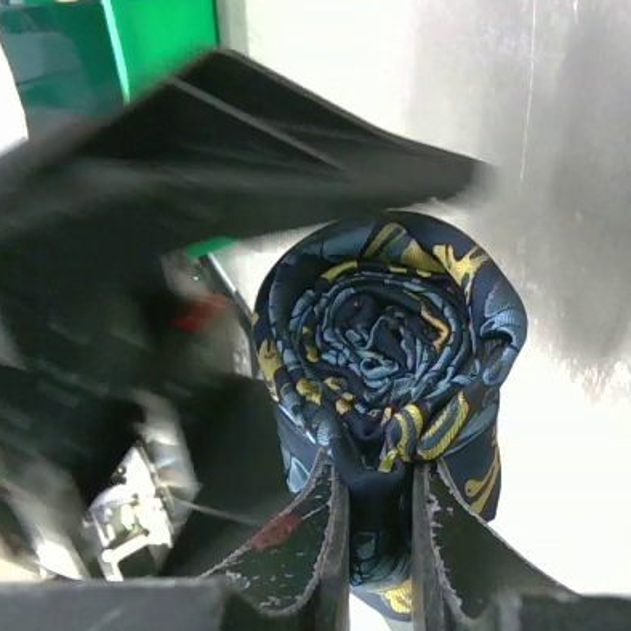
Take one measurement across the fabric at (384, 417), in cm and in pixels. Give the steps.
Real size ≈ 5.1 cm
Edge pixels: (282, 442), (498, 391)
Size in the image = sqrt((498 - 282)^2 + (442 - 391)^2) = 222 px
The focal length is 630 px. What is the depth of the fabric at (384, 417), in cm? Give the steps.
Distance from the camera = focal length * real size / size in the image = 630 * 5.1 / 222 = 14.5 cm
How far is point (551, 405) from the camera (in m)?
0.223
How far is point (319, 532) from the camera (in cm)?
9.4
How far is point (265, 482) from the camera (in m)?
0.199
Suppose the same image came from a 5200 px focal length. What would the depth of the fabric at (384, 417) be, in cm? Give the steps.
Distance from the camera = focal length * real size / size in the image = 5200 * 5.1 / 222 = 119.5 cm
